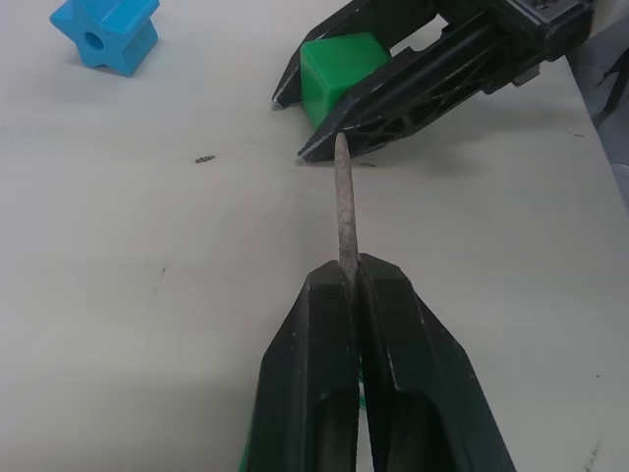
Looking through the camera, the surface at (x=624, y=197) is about 157 mm away.
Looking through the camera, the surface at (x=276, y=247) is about 129 mm away.
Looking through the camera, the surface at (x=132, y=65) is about 164 mm away.
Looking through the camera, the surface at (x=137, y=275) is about 121 mm away.
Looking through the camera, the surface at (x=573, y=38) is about 110 mm away.
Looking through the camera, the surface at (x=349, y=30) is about 150 mm away.
